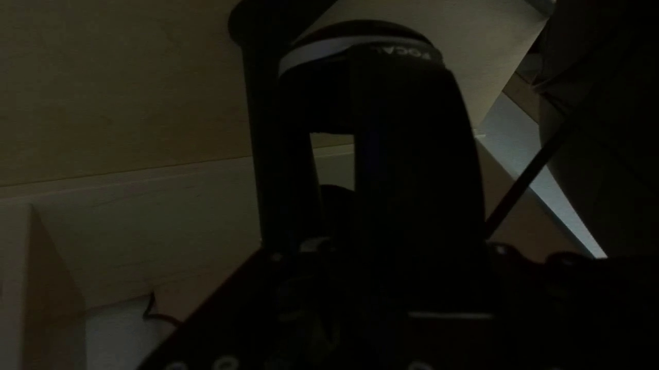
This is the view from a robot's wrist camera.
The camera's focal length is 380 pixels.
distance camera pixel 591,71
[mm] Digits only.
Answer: 244
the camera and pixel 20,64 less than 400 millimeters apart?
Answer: yes
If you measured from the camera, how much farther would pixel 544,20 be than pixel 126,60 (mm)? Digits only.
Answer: 154
